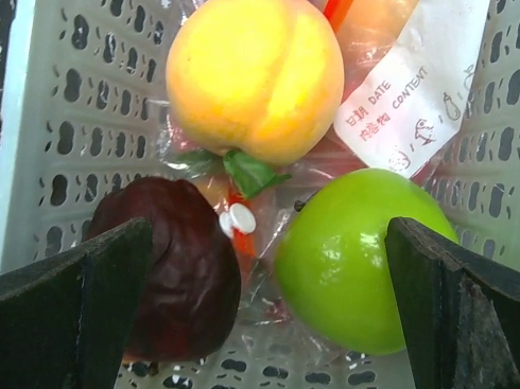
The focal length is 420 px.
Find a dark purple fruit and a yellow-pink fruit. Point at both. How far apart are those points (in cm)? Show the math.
Dark purple fruit: at (180, 281), depth ≈ 16.4 cm
Yellow-pink fruit: at (255, 72), depth ≈ 16.4 cm
Gap across the image ≈ 8.7 cm
Depth gap = 16.4 - 16.4 = 0.0 cm
Distance = sqrt(gap across the image^2 + depth gap^2) = sqrt(8.7^2 + 0.0^2) = 8.7 cm
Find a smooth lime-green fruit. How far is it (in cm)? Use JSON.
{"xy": [350, 271], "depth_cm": 15.1}
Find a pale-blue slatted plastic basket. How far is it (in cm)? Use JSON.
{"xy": [48, 80], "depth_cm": 15.6}
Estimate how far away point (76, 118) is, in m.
0.176
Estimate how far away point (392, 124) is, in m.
0.206
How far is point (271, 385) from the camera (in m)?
0.198
